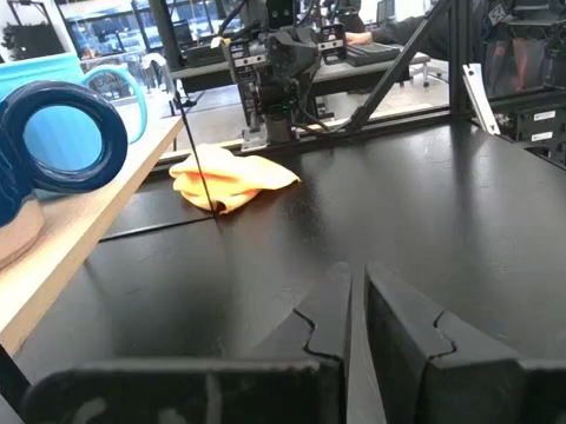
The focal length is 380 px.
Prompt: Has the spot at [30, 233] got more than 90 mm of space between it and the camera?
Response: Yes.

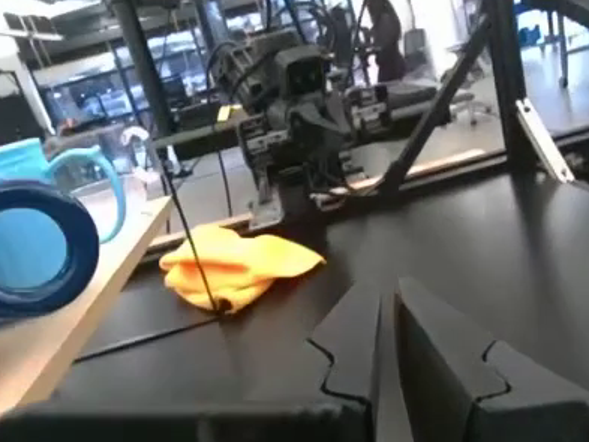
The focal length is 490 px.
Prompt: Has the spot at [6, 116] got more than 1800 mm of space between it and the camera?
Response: Yes.

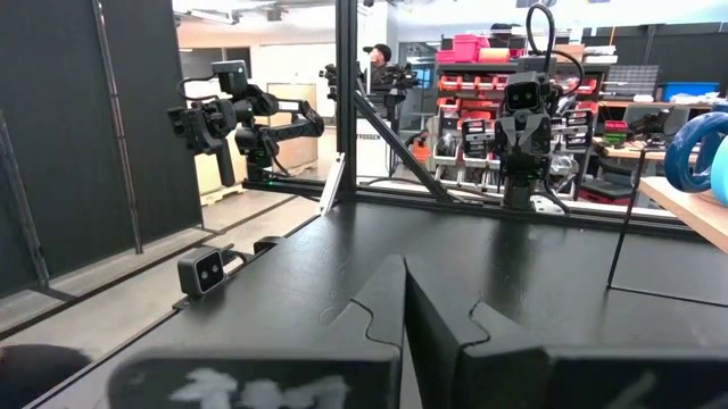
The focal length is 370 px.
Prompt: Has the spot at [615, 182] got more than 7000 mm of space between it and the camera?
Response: No.

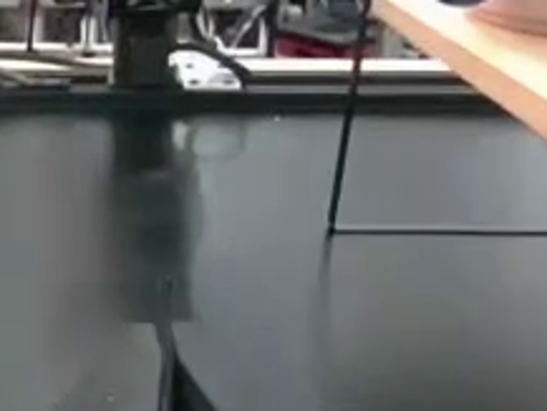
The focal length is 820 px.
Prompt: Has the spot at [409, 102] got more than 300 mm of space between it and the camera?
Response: Yes.

